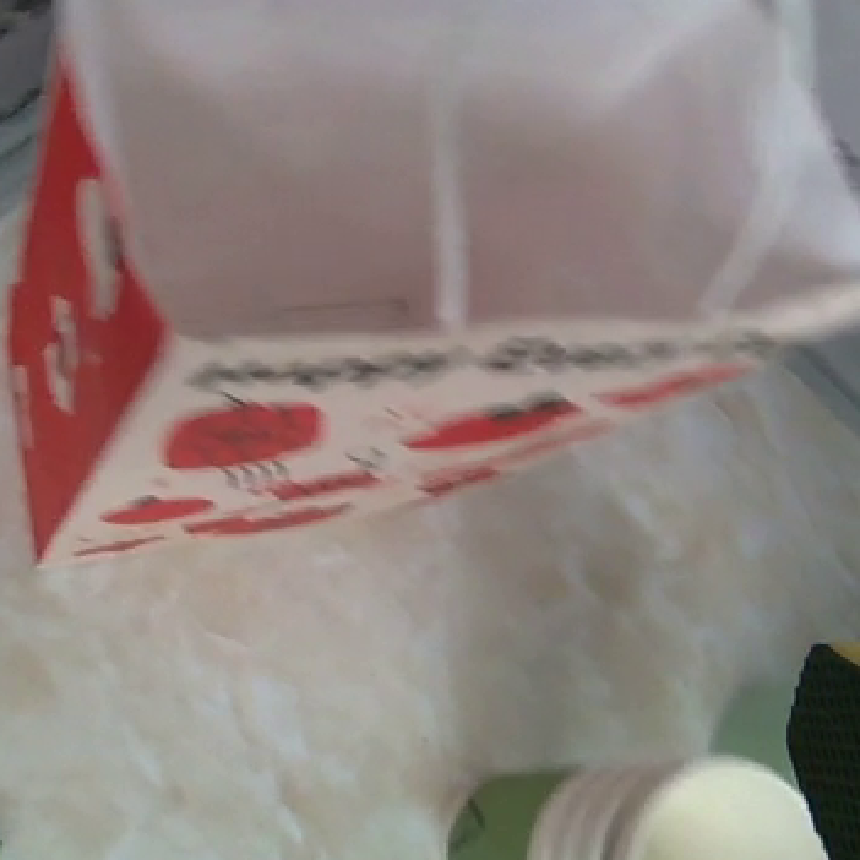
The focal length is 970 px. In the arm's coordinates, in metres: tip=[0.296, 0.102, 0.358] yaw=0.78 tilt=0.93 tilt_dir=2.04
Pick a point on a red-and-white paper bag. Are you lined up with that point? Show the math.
Red-and-white paper bag: pixel (339, 305)
Where the gripper would land if lowered straight down: (2, 731)
Error right in the picture ≈ 0.141 m
Error up in the picture ≈ 0.207 m
Picture right, in the arm's axes = (cos(yaw), sin(yaw)) = (cos(0.78), sin(0.78)) = (0.711, 0.703)
Picture up, in the arm's axes = (-sin(yaw), cos(yaw)) = (-0.703, 0.711)
Move = error right × picture right + error up × picture up = 0.141 × (0.711, 0.703) + 0.207 × (-0.703, 0.711) = (-0.045, 0.246) m
New position = tip + move = (0.296, 0.102) + (-0.045, 0.246) = (0.251, 0.348) m
Distance to move = √((-0.045)² + 0.246²) = 0.250 m
Lined up (within 0.02 m)? 0.250 ≥ 0.02, so no
